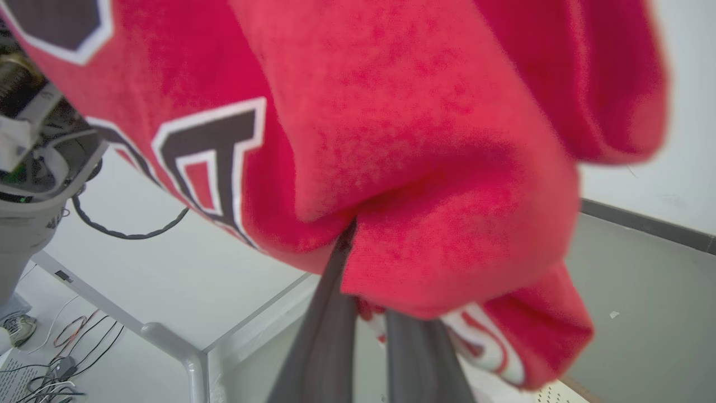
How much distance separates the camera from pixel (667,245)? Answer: about 55.1 cm
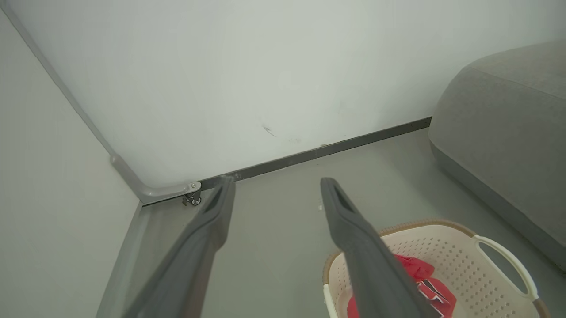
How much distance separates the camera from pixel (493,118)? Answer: about 43.7 cm
